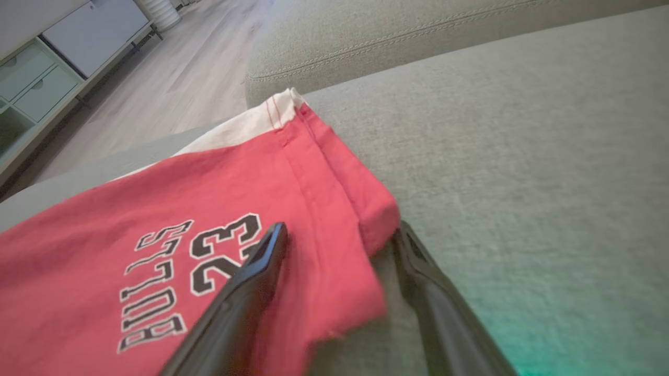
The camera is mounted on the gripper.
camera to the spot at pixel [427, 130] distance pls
12.9 cm

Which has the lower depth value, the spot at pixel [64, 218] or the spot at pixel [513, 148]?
The spot at pixel [513, 148]

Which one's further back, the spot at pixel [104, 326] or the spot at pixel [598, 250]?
The spot at pixel [104, 326]

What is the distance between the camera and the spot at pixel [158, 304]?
9.8 cm

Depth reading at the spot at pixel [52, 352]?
9.5 cm

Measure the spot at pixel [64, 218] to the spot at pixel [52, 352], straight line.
7.0 cm

